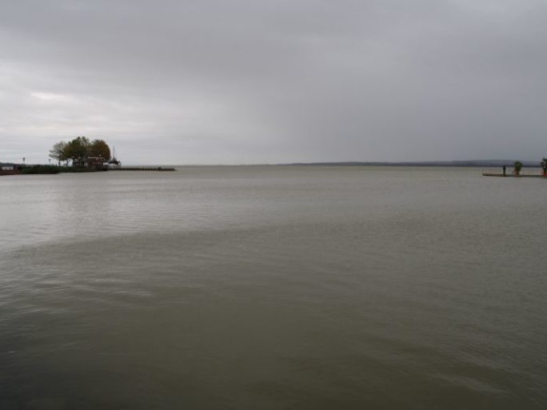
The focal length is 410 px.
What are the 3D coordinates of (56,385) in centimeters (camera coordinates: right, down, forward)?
(-292, 243, 553)

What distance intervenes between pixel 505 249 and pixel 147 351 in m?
12.6

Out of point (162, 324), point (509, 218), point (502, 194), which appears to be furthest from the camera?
point (502, 194)

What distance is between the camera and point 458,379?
566 centimetres

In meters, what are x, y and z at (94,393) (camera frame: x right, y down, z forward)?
(-2.33, 2.46, 5.36)

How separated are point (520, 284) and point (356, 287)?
4.10 meters

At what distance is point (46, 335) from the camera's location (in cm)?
714

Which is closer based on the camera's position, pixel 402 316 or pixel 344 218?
pixel 402 316

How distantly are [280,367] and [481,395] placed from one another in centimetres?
270

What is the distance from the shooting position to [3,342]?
6842 millimetres

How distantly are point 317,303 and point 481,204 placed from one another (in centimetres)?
2721

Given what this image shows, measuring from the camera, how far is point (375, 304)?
8.60 metres

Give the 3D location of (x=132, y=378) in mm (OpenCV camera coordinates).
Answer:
(-1977, 2433, 5757)

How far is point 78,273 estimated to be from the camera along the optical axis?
1135 centimetres

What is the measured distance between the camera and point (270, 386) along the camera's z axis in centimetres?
555

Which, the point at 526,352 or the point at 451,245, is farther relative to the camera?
the point at 451,245

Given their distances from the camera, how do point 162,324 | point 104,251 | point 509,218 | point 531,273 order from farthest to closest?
point 509,218 > point 104,251 > point 531,273 > point 162,324

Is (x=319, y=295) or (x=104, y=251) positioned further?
(x=104, y=251)

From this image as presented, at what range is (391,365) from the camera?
6.04 metres

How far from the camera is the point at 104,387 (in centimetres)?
551

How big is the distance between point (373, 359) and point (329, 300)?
8.79 ft

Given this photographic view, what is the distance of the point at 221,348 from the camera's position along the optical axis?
6679mm

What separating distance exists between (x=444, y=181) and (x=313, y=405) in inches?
3225
